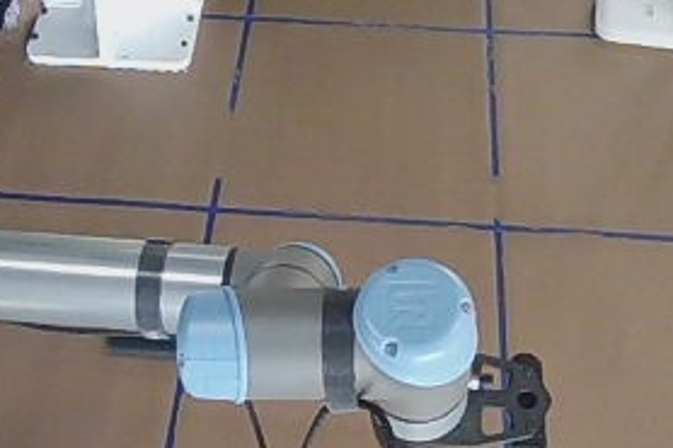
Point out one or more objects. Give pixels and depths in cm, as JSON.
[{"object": "white desk lamp", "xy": [630, 15], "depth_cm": 145.6}]
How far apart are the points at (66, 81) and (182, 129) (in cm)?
21.3
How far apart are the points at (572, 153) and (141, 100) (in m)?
0.656
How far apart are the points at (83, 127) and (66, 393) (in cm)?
44.1
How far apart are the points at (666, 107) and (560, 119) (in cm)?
16.9
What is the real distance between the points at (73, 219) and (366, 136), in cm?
44.1
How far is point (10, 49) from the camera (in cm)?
144.2
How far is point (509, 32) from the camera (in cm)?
146.5
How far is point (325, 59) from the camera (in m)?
1.435
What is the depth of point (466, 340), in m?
0.543
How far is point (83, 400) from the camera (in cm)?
108.9
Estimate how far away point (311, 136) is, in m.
1.331
